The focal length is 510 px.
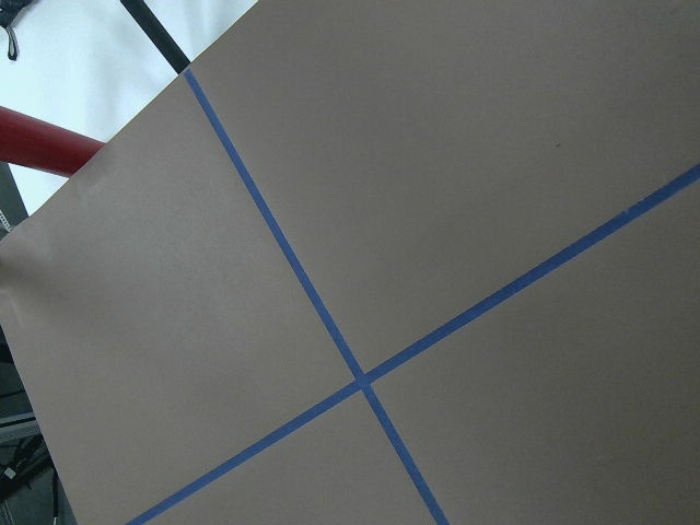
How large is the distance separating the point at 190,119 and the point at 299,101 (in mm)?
134

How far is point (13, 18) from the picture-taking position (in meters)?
0.825

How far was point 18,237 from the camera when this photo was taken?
0.653 metres

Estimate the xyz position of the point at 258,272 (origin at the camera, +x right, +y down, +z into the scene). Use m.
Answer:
(-0.094, 0.008, 0.523)

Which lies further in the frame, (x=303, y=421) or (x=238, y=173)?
(x=238, y=173)

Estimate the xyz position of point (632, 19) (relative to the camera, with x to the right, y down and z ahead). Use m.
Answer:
(0.229, -0.200, 0.411)

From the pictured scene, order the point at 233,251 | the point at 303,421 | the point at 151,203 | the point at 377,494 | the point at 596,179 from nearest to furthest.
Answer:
the point at 596,179 < the point at 377,494 < the point at 303,421 < the point at 233,251 < the point at 151,203

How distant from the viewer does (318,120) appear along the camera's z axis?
0.508m

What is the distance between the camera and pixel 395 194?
475mm

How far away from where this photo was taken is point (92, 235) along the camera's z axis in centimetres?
60.8

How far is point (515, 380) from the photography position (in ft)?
1.400

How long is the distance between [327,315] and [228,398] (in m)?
0.141

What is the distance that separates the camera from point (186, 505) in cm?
53.5

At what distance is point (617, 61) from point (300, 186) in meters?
0.298

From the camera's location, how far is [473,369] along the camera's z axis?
0.440m

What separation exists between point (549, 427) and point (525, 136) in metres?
0.244

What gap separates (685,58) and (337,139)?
29.7 cm

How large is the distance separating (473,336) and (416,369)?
59 mm

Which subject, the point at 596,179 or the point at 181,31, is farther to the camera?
the point at 181,31

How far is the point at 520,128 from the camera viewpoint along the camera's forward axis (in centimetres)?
43.8

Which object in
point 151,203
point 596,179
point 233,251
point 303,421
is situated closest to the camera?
point 596,179

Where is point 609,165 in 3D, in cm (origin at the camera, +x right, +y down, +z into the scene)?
(21.0, -8.1, 41.1)

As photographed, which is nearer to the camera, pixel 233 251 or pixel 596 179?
pixel 596 179
